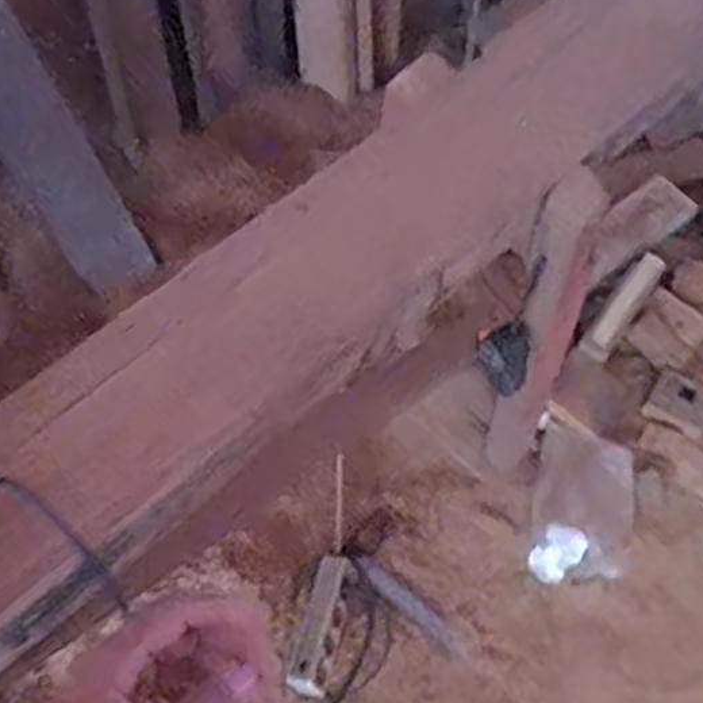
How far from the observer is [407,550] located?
1407mm

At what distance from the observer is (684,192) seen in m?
1.698

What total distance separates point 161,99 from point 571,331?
29.66 inches

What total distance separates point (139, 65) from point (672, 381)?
987 mm

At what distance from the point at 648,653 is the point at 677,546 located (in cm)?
19.0

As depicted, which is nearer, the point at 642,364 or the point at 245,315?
the point at 245,315

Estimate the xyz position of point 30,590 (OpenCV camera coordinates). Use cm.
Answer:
(-22.1, 16.4, 61.6)

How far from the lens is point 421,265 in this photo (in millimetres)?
752

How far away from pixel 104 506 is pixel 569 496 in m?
0.934

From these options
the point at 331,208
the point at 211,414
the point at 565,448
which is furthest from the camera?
the point at 565,448

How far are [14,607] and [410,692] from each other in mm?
827

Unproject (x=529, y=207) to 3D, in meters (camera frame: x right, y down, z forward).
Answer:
(0.161, -0.130, 0.814)

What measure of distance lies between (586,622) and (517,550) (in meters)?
0.150

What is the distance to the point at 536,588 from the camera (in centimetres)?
140.0

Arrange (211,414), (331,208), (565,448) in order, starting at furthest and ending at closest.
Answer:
(565,448), (331,208), (211,414)

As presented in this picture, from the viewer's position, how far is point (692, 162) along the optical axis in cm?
171.5

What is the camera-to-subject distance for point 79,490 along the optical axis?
0.655 m

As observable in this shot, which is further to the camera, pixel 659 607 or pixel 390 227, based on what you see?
pixel 659 607

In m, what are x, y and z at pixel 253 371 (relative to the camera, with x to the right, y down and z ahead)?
(-0.078, 0.016, 0.715)

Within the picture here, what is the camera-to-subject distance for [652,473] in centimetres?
149.2

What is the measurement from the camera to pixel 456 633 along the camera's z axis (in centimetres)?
136.4

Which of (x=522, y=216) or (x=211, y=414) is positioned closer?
(x=211, y=414)

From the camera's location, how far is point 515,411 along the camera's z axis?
140.2 cm
